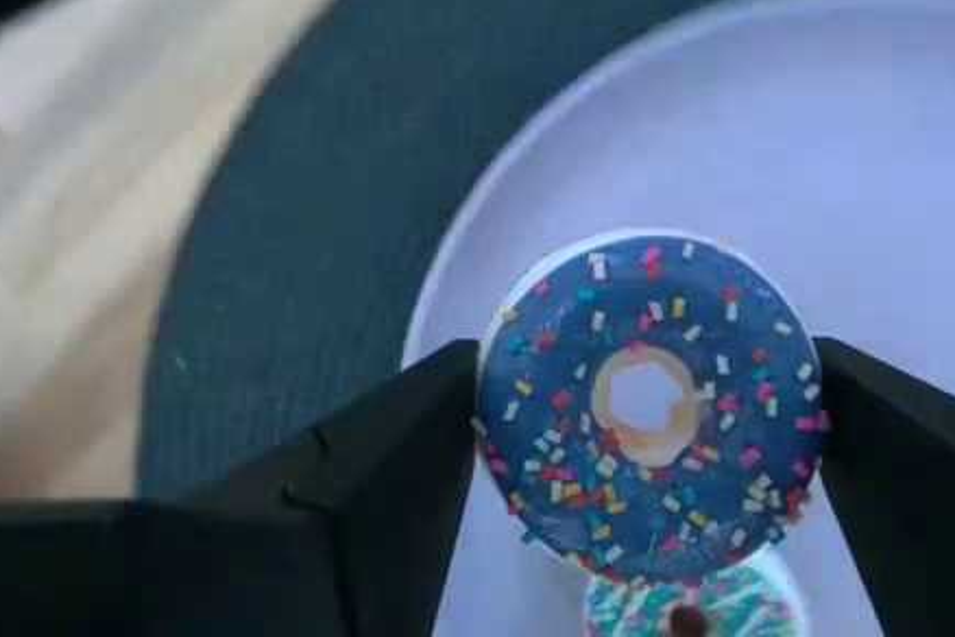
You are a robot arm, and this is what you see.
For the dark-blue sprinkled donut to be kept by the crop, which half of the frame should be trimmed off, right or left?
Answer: left
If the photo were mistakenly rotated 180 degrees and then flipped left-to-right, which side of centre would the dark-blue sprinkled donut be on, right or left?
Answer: right
